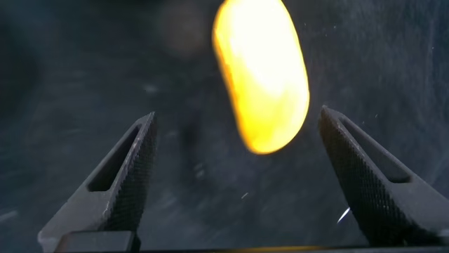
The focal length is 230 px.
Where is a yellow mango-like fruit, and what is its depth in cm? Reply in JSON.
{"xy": [255, 37], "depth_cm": 14.6}
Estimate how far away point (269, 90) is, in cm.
15.0
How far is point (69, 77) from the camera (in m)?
0.151
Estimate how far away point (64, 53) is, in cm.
15.2
